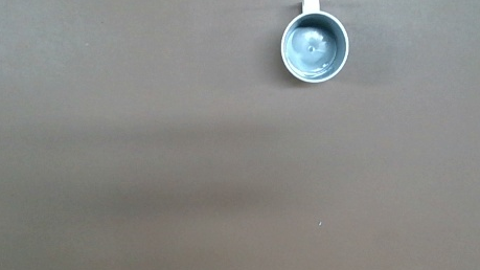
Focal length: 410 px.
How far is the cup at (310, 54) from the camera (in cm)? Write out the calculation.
Real size ≈ 9.7 cm
Opposite edges: (298, 78), (331, 14)
Apparent size = √((331 − 298)² + (78 − 14)²) = 72 px
Distance from the camera = focal length × real size / apparent size = 410 × 9.7 / 72 = 55.2 cm
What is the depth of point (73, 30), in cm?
58.0
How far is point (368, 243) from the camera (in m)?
0.648
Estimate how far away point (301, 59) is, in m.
0.575
